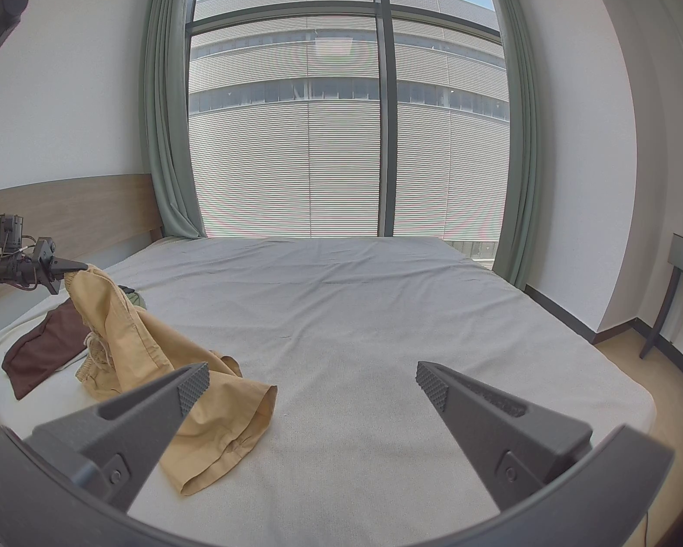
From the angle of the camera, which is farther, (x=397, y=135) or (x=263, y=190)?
(x=263, y=190)

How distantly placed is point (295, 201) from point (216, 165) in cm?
60.4

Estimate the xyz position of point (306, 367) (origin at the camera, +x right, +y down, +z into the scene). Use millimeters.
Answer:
(-69, 193, 445)

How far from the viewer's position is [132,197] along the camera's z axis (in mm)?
977

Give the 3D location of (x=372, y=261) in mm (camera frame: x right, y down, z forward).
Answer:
(143, -56, 1041)

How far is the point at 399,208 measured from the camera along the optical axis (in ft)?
4.704

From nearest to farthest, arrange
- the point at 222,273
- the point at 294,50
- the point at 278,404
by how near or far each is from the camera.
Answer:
1. the point at 278,404
2. the point at 222,273
3. the point at 294,50

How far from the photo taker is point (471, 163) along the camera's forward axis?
1337mm

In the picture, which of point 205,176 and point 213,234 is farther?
point 213,234

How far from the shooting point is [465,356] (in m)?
0.472

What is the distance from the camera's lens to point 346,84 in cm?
119.1

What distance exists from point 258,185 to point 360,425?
1445 millimetres

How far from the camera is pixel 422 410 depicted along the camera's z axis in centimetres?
35.5

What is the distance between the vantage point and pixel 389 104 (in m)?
1.160

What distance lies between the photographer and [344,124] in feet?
4.259

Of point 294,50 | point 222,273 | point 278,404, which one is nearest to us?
point 278,404

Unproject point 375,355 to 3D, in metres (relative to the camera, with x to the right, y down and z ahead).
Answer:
(0.075, 0.179, 0.484)

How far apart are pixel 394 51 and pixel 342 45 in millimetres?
365

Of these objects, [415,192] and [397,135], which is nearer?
[397,135]

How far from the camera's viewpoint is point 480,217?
4.850 ft

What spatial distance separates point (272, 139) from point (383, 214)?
88.8cm

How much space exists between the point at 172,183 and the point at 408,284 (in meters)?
1.498

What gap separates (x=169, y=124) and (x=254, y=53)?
2.457ft
